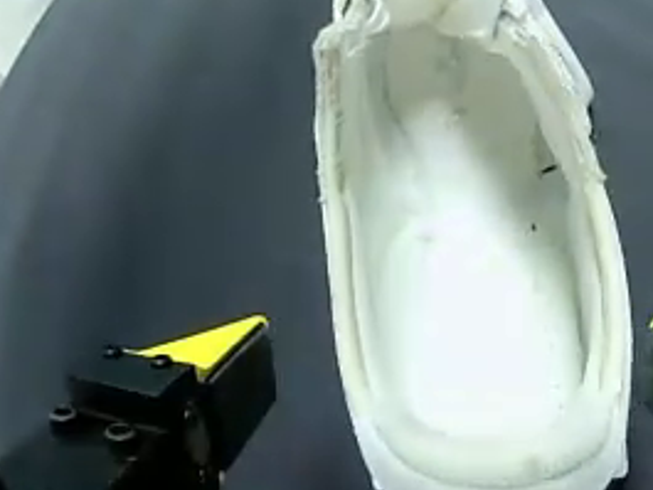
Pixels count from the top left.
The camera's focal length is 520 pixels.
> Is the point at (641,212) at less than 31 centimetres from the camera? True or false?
True.
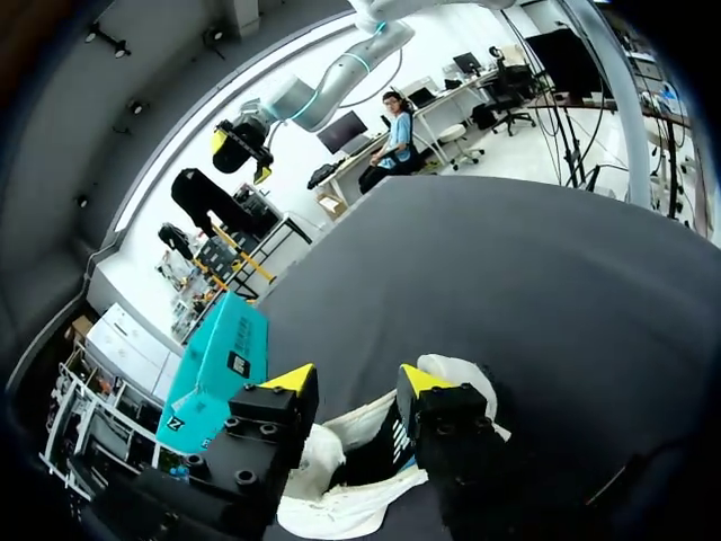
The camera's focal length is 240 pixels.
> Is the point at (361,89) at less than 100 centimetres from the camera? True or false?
False.
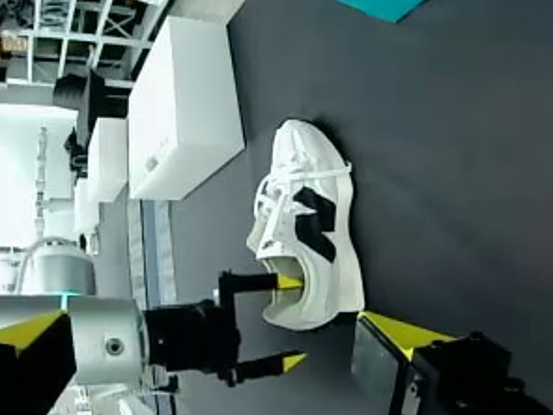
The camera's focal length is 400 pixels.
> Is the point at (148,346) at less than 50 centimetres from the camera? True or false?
True.
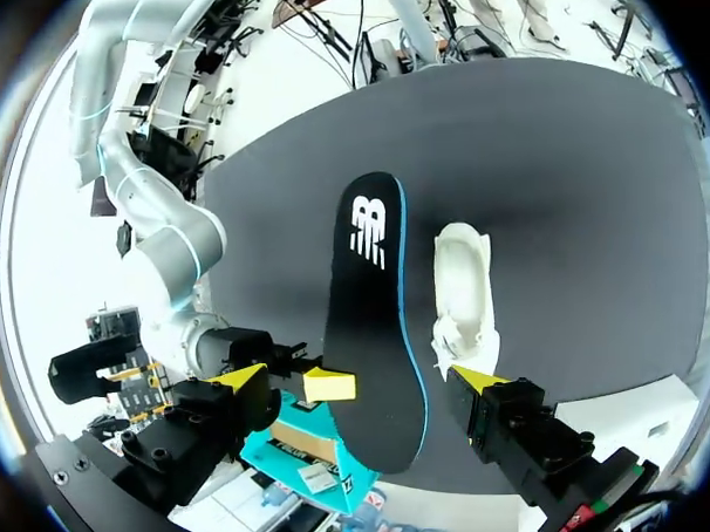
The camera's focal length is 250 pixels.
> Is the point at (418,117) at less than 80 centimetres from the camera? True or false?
True.
